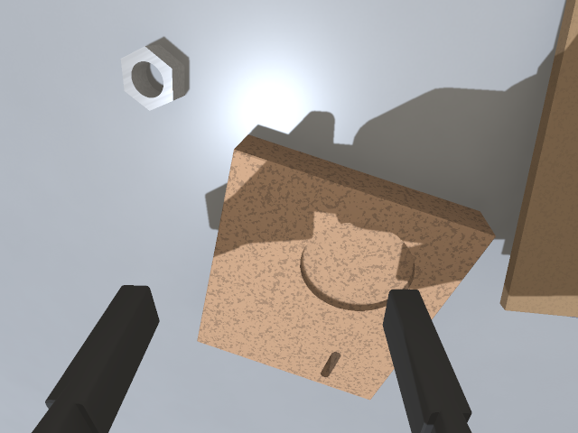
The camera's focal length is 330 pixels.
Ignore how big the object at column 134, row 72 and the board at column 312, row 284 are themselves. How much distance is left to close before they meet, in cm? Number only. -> 2.9
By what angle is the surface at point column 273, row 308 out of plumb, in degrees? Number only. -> 90
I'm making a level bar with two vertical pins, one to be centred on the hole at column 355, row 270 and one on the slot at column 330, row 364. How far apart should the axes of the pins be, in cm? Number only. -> 6.3
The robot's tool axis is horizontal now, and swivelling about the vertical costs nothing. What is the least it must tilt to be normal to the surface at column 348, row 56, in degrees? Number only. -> 90
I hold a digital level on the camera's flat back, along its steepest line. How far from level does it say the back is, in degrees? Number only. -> 32
